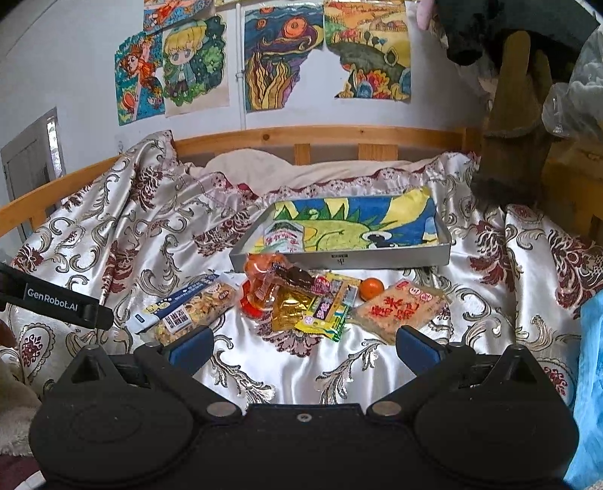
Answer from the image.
the orange bag located at (264, 279) camera range:
379 millimetres
point-to-point distance the spot at pixel (204, 296)–the nut bar located at (196, 311):
26 millimetres
distance camera to the grey tray located at (339, 260):
414 millimetres
3D dist the blue box located at (169, 301) to the grey tray located at (339, 260):
254 millimetres
the wooden rail located at (320, 133) camera depth:
768 millimetres
